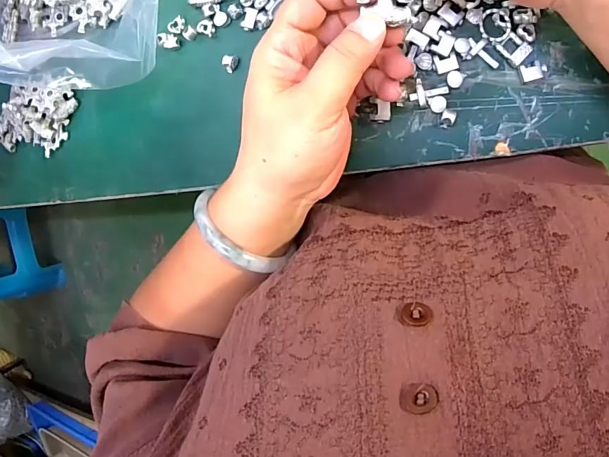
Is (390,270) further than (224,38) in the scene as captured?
No

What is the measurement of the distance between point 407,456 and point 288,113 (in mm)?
152

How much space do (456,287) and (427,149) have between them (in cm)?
11.4

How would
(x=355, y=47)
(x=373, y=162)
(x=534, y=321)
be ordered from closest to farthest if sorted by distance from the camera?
(x=534, y=321), (x=355, y=47), (x=373, y=162)

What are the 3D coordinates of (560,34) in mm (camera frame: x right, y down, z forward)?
(160, -117, 214)

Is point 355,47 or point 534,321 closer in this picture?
point 534,321

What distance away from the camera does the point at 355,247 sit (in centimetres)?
21.0

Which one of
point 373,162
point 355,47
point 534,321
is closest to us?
point 534,321

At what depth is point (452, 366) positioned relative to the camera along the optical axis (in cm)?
15.7

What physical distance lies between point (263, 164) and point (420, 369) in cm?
11.5

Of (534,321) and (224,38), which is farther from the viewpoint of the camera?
(224,38)

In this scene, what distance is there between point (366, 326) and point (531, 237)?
85 mm

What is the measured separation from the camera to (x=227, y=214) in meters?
0.229

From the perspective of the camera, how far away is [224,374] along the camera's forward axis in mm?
195

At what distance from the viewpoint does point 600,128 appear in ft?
0.732

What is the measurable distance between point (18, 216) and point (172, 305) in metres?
1.137

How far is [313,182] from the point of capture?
208 millimetres

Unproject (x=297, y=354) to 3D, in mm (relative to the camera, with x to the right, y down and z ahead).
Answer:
(-4, 54, 180)

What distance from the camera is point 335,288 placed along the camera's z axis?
0.194 meters

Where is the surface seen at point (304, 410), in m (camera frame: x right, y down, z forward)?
(-0.001, 0.074, 0.163)

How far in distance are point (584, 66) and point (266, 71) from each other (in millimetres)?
198

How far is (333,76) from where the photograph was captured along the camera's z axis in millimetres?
181

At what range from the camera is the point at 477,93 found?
241 mm
